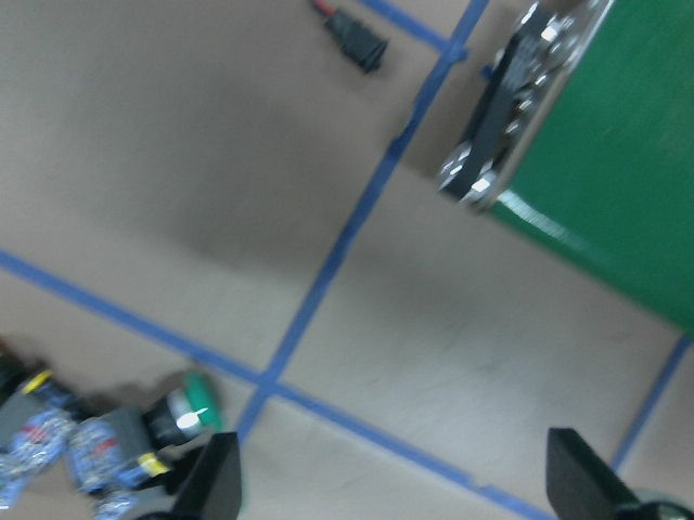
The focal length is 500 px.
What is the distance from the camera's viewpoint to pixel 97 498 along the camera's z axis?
0.282 metres

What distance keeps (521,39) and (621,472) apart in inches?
11.58

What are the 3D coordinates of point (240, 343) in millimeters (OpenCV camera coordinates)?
(-67, 50, 309)

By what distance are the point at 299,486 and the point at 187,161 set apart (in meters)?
0.214

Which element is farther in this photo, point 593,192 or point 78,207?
point 78,207

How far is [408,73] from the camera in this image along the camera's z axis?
306 millimetres

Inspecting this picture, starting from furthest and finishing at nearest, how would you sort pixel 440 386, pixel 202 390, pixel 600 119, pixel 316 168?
pixel 440 386
pixel 316 168
pixel 202 390
pixel 600 119

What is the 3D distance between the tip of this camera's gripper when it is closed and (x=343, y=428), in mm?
169

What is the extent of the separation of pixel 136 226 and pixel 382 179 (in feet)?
0.489

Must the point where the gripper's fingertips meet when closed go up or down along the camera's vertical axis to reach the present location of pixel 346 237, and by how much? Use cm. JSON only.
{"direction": "up", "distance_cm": 7.3}

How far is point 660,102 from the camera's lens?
0.251 m

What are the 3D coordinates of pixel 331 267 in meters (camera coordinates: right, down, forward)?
(-0.012, 0.003, 0.311)

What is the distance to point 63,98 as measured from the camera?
0.931 ft

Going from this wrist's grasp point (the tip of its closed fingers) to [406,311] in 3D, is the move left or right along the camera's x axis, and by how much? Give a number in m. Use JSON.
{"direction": "right", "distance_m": 0.023}

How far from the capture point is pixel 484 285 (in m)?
0.324

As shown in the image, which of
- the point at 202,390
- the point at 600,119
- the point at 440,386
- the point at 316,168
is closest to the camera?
the point at 600,119

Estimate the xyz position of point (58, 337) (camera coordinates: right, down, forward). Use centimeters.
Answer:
(-17.3, 4.5, 29.7)

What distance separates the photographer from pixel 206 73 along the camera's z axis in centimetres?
29.2

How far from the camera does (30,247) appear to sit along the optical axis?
0.289m

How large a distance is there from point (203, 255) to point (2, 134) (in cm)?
12.8

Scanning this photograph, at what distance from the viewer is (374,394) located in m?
0.322

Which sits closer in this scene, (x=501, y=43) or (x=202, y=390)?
(x=202, y=390)

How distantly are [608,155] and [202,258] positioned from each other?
22.9 cm

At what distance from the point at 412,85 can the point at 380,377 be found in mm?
184

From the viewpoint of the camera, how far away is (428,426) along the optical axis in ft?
1.076

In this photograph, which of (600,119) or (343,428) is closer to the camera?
(600,119)

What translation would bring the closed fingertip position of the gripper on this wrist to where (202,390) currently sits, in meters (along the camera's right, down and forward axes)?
(-0.095, 0.015, 0.121)
